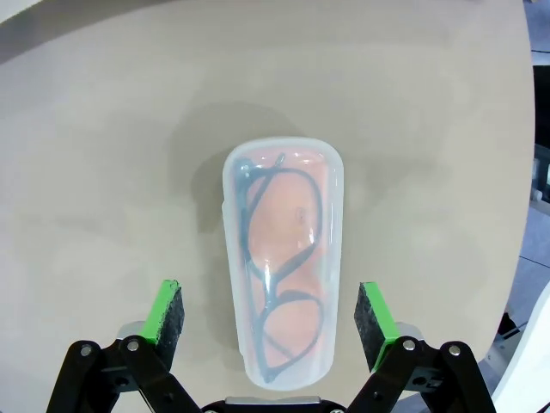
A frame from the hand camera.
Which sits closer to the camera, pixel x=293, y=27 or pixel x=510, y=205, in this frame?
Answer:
pixel x=293, y=27
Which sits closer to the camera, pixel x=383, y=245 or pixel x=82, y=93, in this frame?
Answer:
pixel x=82, y=93
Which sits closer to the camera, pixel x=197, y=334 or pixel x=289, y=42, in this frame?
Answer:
pixel x=289, y=42
